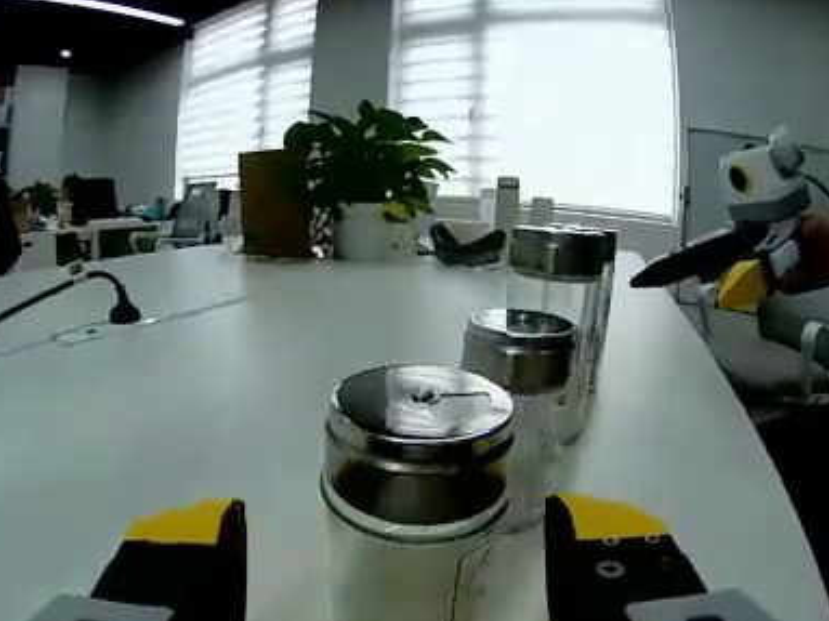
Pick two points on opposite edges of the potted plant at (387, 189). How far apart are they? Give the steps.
Physical span: about 32.7 cm
Edges: (356, 119), (414, 249)
Span in the image = sqrt((414 - 356)^2 + (249 - 119)^2) = 142 px
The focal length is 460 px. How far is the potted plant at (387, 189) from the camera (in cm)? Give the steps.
Distance = focal length * physical span / span in the image = 460 * 32.7 / 142 = 105.9 cm
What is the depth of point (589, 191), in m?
2.240
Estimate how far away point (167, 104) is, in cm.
379.6
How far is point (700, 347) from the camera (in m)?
0.436
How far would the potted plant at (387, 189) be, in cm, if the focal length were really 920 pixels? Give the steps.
Distance = focal length * physical span / span in the image = 920 * 32.7 / 142 = 211.9 cm
